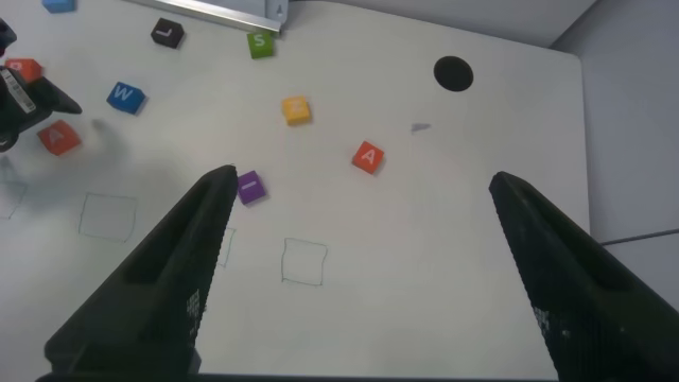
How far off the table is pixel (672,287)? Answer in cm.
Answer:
7.6 centimetres.
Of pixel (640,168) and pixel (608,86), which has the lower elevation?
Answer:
Pixel (608,86).
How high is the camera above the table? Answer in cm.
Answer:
40.8 centimetres.
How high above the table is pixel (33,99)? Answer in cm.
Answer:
10.3 centimetres.
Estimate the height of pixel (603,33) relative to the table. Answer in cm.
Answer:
4.5 centimetres.
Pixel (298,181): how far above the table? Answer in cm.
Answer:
0.0 centimetres.
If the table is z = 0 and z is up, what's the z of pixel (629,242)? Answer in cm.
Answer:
3.7 centimetres.
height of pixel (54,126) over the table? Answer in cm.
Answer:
1.6 centimetres.
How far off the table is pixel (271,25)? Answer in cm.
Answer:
1.7 centimetres.
